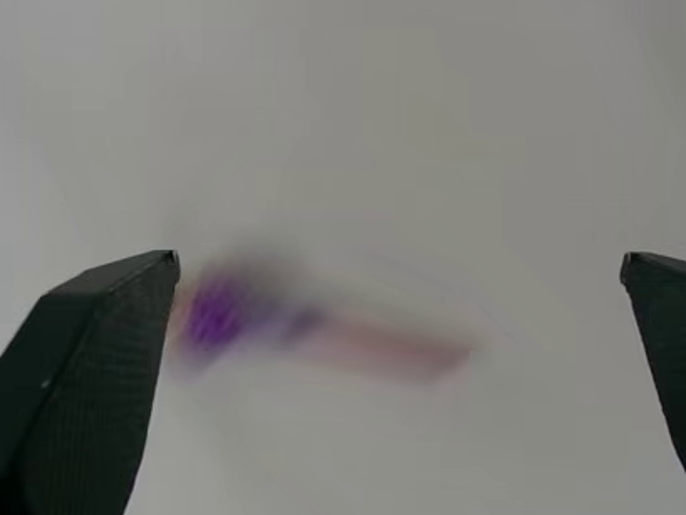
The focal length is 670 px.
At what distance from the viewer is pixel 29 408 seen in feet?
0.202

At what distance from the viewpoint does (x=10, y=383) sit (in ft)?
0.211

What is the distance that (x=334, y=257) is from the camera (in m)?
0.200

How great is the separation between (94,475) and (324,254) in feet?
0.435

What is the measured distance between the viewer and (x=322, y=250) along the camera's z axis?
0.201m

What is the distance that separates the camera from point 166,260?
10.0 cm

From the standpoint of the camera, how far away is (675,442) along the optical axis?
0.088 m

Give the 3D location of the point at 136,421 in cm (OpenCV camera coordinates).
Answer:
(-2.6, 2.1, 8.6)

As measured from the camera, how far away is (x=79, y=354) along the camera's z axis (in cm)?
6.8

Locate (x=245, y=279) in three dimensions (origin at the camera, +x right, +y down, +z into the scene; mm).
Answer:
(-30, 6, 206)

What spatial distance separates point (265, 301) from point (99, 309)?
13.0 centimetres

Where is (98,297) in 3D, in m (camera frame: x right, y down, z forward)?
(-0.027, 0.004, 0.076)

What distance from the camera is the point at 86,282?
0.082m

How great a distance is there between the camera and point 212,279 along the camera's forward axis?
209mm
